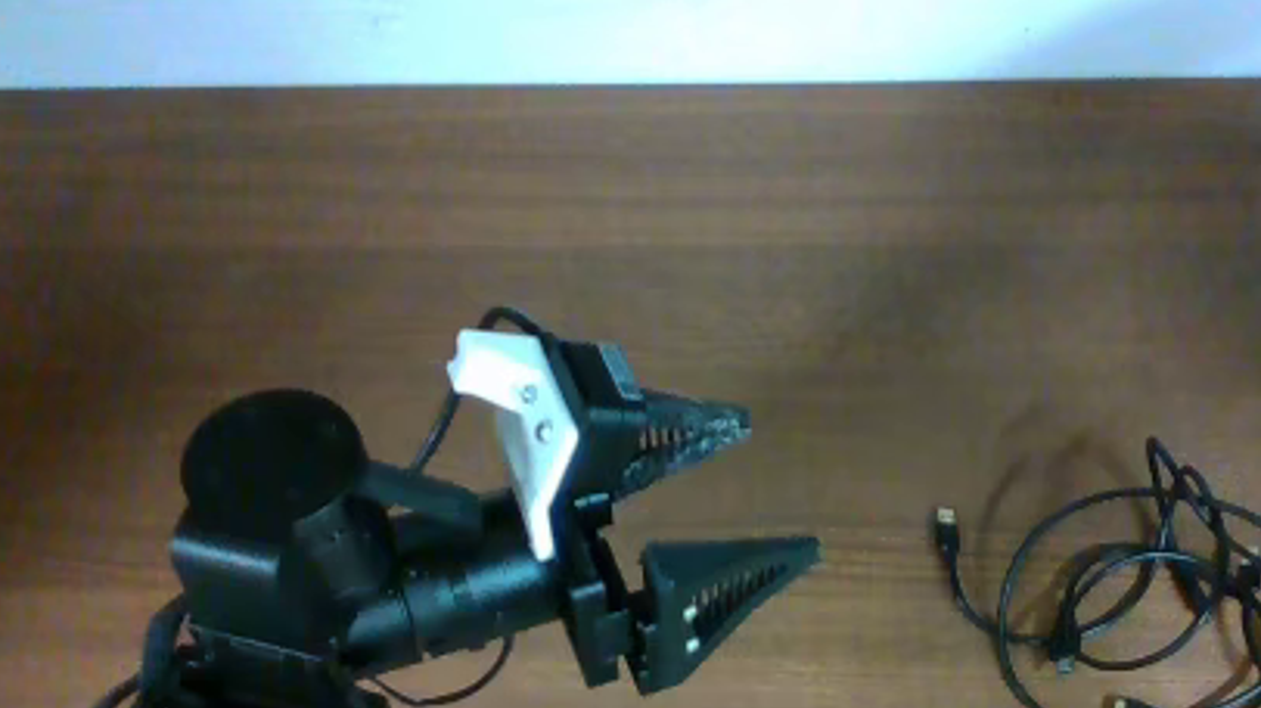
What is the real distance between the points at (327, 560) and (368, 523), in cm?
1.8
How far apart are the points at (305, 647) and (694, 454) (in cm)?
19.4
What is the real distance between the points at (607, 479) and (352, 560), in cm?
14.7
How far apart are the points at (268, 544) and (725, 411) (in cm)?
21.3
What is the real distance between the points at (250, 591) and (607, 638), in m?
0.15
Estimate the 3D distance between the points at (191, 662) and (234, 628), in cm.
4.7
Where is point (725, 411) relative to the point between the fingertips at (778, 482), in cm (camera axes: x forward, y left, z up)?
1.3, 2.2, 3.0
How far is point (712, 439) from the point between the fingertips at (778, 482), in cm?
4.1
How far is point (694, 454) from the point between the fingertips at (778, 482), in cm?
4.6
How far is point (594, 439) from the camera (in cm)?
58.1
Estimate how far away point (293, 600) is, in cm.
45.7
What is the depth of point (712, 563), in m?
0.52
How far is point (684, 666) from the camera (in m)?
0.55
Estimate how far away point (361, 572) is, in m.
0.49
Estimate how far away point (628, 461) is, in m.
0.61
